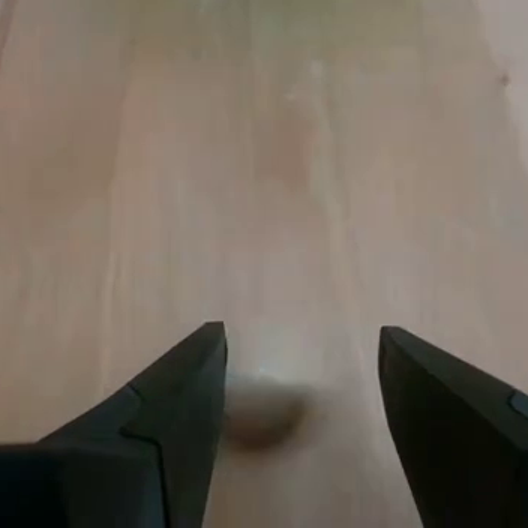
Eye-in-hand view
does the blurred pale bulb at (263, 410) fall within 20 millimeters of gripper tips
no
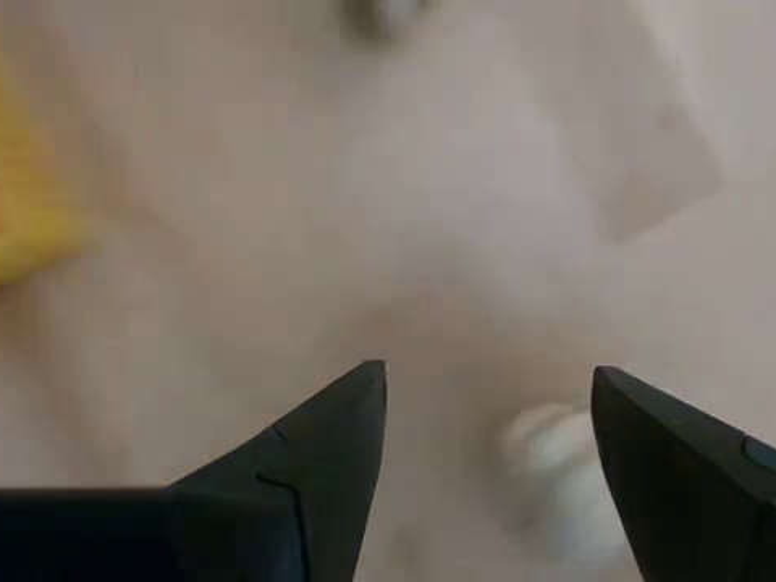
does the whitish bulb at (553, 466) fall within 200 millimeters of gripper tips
yes
